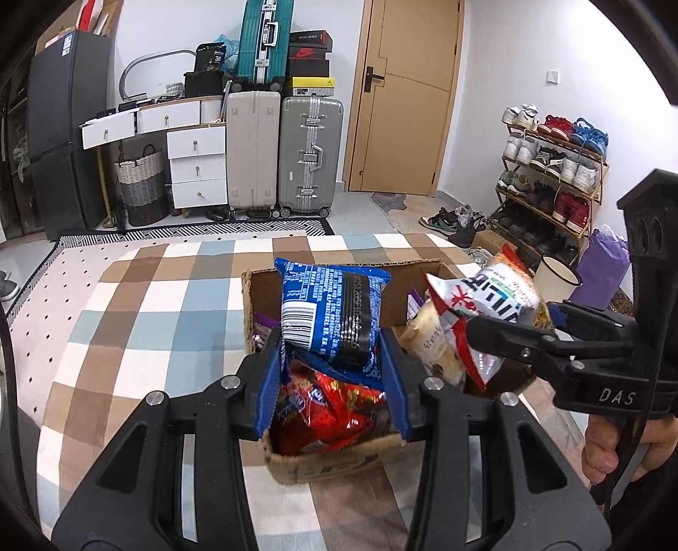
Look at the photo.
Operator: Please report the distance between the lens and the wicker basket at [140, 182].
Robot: ~148cm
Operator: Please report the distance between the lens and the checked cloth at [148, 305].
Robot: ~35cm
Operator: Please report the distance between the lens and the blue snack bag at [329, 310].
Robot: ~12cm
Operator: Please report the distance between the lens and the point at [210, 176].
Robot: ~163cm
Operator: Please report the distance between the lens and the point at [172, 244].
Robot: ~51cm
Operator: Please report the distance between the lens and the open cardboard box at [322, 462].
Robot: ~12cm
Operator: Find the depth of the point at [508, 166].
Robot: ~178cm
